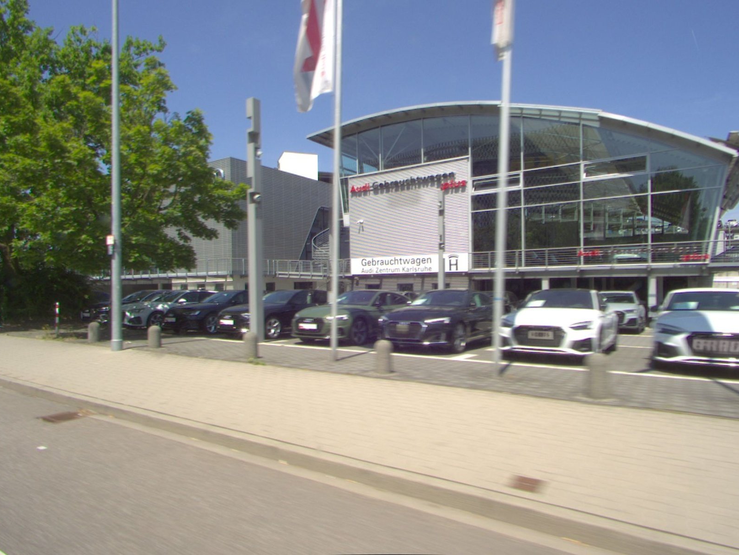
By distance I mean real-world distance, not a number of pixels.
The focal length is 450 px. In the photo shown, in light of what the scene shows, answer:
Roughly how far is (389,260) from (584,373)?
21127 millimetres

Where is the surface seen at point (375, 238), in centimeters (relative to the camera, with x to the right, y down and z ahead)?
(42, -243, 2980)

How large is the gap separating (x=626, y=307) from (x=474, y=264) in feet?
35.8

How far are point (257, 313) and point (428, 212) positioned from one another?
17975 mm

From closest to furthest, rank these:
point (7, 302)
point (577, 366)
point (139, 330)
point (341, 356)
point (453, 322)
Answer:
point (577, 366) → point (341, 356) → point (453, 322) → point (139, 330) → point (7, 302)

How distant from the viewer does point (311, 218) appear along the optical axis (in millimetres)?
45912

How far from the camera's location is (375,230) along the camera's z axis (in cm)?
2986

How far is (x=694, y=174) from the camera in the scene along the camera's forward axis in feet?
80.8

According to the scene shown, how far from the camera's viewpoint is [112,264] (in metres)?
12.0

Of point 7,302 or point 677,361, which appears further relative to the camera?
point 7,302

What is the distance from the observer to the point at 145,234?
12099 millimetres

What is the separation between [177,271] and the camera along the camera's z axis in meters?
13.6

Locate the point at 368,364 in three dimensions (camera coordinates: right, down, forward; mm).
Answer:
(-8, 1458, 7923)

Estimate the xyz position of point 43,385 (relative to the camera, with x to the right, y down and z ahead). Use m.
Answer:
(-4.91, 1.57, 6.99)

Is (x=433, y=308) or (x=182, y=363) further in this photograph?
(x=433, y=308)

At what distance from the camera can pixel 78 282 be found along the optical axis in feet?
66.7

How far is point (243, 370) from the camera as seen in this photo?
7.36 meters

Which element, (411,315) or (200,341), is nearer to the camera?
(411,315)

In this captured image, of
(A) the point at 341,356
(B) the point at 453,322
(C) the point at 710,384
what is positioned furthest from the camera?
(B) the point at 453,322

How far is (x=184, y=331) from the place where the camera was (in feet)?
49.9

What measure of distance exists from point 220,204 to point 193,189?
8.64 ft

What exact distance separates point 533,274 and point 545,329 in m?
17.2

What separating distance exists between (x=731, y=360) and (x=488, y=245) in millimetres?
20207
